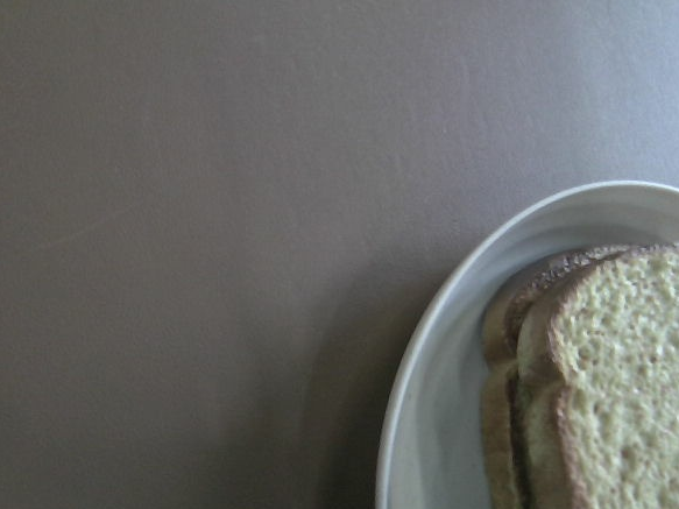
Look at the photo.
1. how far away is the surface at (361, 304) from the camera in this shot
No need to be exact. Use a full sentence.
From the viewpoint of this photo, the surface at (361, 304) is 176 millimeters away.
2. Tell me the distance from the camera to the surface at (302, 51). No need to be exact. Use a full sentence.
Judging by eye, the surface at (302, 51) is 181 millimeters from the camera.
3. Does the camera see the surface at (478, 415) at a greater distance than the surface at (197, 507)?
Yes.
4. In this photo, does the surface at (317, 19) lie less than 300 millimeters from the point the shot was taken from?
Yes.
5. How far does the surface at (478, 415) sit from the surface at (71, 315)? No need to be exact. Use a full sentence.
As the crow flies, the surface at (71, 315) to the surface at (478, 415) is 127 millimeters.
